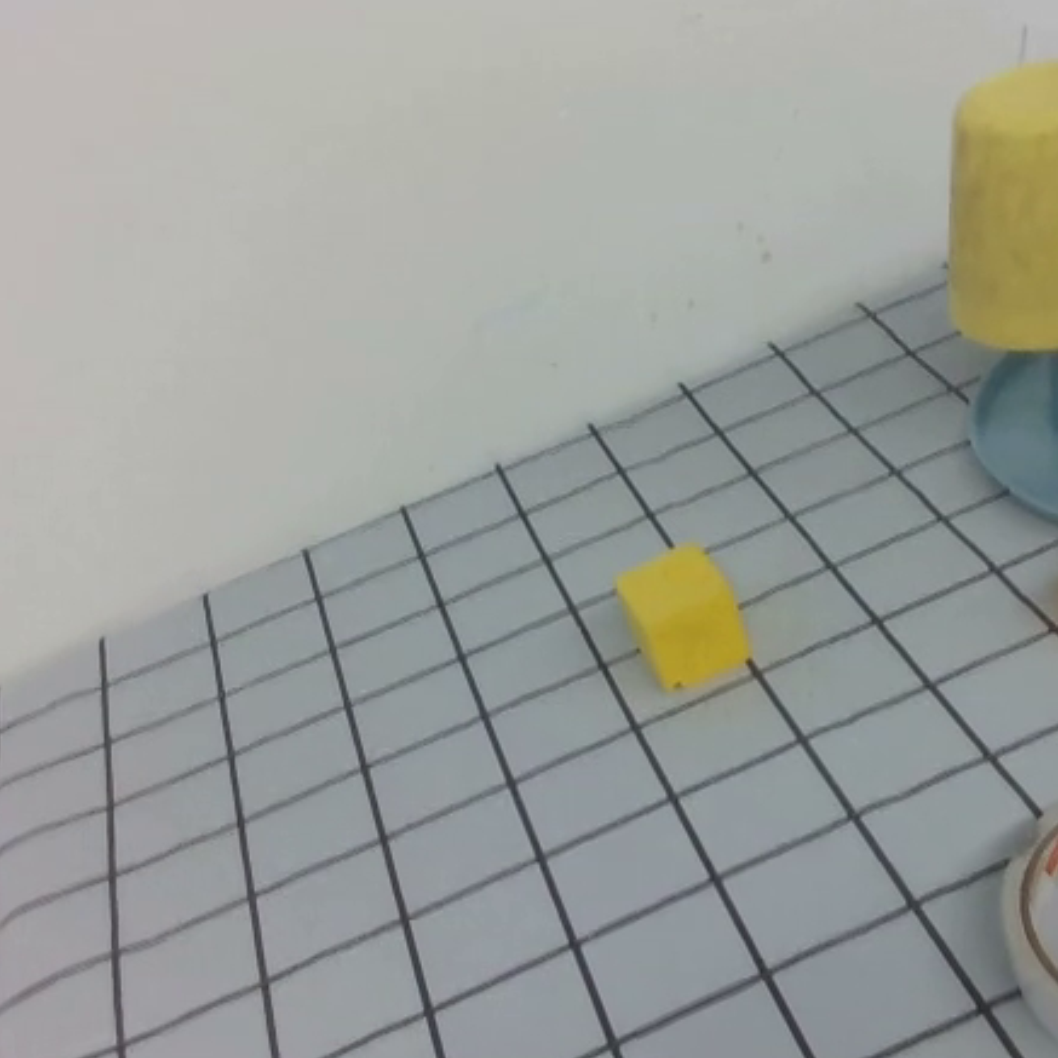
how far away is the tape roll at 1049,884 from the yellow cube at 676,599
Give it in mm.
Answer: 165
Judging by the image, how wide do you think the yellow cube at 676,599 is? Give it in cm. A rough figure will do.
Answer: 4
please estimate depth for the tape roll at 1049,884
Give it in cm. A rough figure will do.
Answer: 42
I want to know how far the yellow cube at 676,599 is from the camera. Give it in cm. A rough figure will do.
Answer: 52
